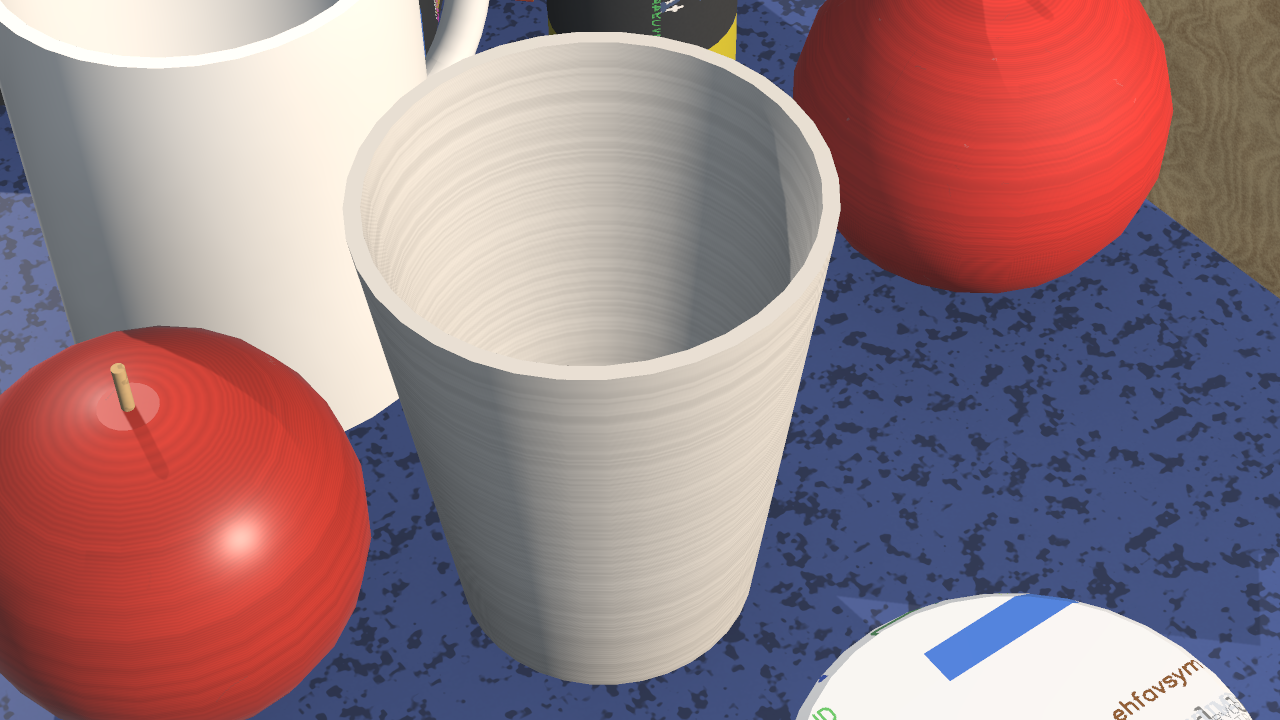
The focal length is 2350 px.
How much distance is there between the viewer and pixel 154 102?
427 millimetres

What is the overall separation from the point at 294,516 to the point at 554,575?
0.159 ft

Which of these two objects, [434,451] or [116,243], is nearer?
[434,451]

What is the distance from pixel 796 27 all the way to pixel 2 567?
10.44 inches

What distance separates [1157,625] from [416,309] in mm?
161

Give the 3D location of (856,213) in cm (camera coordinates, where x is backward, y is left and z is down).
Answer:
(-49.8, -4.6, -3.1)

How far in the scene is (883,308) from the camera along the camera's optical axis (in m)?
0.527

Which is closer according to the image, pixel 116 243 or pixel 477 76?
pixel 477 76

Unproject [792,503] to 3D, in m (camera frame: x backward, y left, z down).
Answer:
(-0.491, -0.032, 0.030)

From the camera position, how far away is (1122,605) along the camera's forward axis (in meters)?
0.472

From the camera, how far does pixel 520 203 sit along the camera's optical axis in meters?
0.449

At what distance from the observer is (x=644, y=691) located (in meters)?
0.460

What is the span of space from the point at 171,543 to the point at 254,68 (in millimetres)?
88

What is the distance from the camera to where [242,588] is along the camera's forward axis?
411 millimetres

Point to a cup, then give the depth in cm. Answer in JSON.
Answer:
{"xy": [597, 265], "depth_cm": 46.3}

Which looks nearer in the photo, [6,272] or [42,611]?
[42,611]

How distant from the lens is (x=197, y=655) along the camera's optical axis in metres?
0.412

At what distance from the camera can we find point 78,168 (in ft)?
1.466
